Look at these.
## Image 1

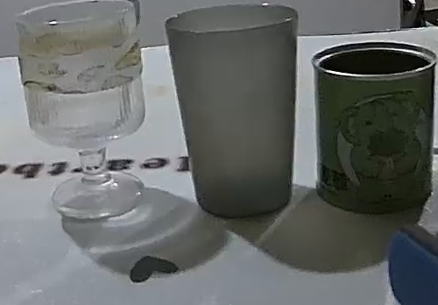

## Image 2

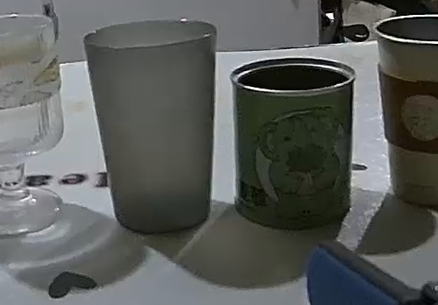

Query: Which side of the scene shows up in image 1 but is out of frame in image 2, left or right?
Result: left
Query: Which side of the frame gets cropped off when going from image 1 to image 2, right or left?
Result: left
